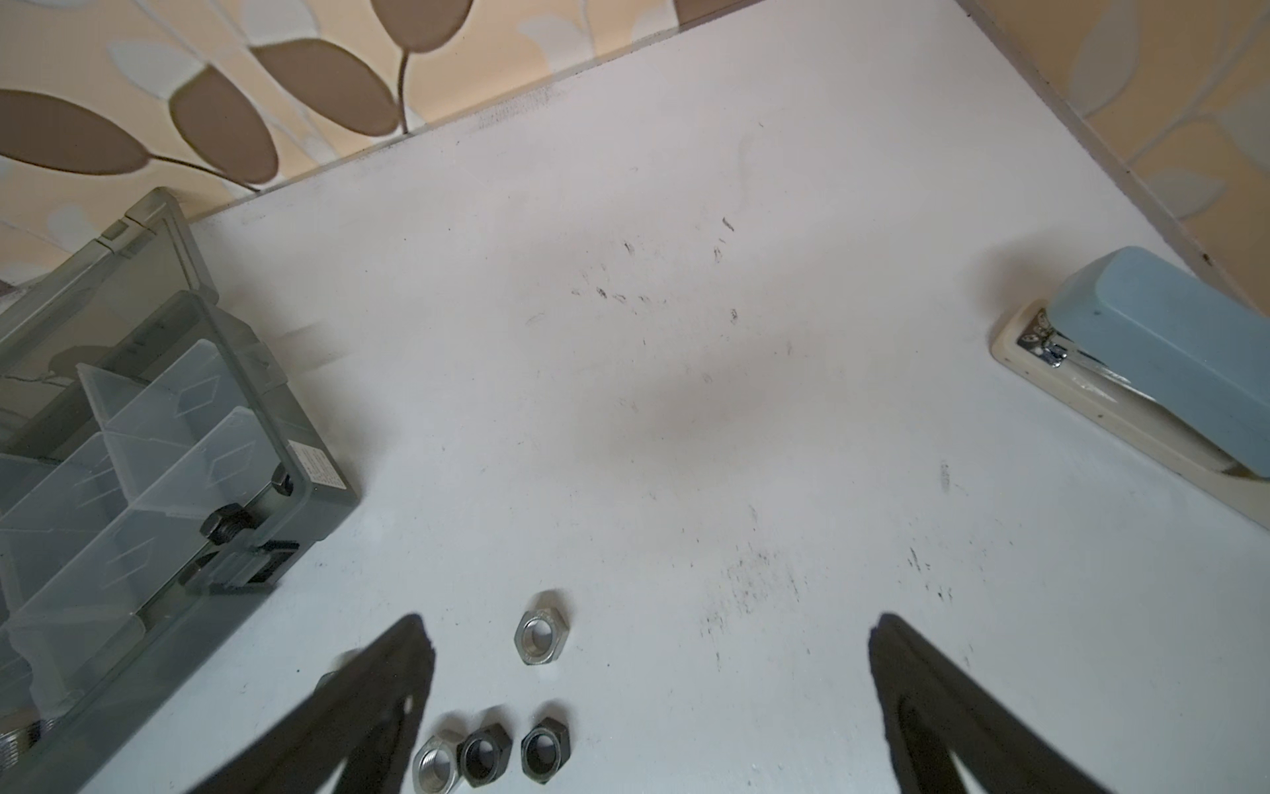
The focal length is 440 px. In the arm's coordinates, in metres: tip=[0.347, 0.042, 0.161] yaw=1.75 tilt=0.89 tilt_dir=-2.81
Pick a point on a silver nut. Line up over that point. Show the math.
Silver nut: at (544, 630)
Where the gripper would land: (700, 618)
Offset right in the image ≈ -0.085 m
Offset up in the image ≈ -0.007 m
Image right, in the arm's axes = (cos(yaw), sin(yaw)) = (cos(1.75), sin(1.75)) = (-0.178, 0.984)
Image up, in the arm's axes = (-sin(yaw), cos(yaw)) = (-0.984, -0.178)
Move = offset right * image right + offset up * image up = -0.085 * (-0.178, 0.984) + (-0.007) * (-0.984, -0.178) = (0.022, -0.082) m
Goal = tip + move = (0.347, 0.042) + (0.022, -0.082) = (0.369, -0.040) m
Distance to move = sqrt(0.022^2 + (-0.082)^2) = 0.085 m
Lined up before the move (within 0.02 m)? 0.085 >= 0.02, so no
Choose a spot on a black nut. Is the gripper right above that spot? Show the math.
Black nut: at (544, 746)
Where the gripper would land: (700, 618)
Offset right in the image ≈ -0.079 m
Offset up in the image ≈ -0.055 m
Image right, in the arm's axes = (cos(yaw), sin(yaw)) = (cos(1.75), sin(1.75)) = (-0.178, 0.984)
Image up, in the arm's axes = (-sin(yaw), cos(yaw)) = (-0.984, -0.178)
Move = offset right * image right + offset up * image up = -0.079 * (-0.178, 0.984) + (-0.055) * (-0.984, -0.178) = (0.068, -0.068) m
Goal = tip + move = (0.347, 0.042) + (0.068, -0.068) = (0.415, -0.026) m
Distance to move = sqrt(0.068^2 + (-0.068)^2) = 0.096 m
Lined up (within 0.02 m)? 0.096 >= 0.02, so no
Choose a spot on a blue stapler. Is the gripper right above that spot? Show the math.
Blue stapler: at (1140, 345)
Where the gripper would land: (700, 618)
Offset right in the image ≈ 0.192 m
Offset up in the image ≈ 0.099 m
Image right, in the arm's axes = (cos(yaw), sin(yaw)) = (cos(1.75), sin(1.75)) = (-0.178, 0.984)
Image up, in the arm's axes = (-sin(yaw), cos(yaw)) = (-0.984, -0.178)
Move = offset right * image right + offset up * image up = 0.192 * (-0.178, 0.984) + 0.099 * (-0.984, -0.178) = (-0.132, 0.171) m
Goal = tip + move = (0.347, 0.042) + (-0.132, 0.171) = (0.215, 0.213) m
Distance to move = sqrt((-0.132)^2 + 0.171^2) = 0.216 m
Lined up (within 0.02 m)? 0.216 >= 0.02, so no
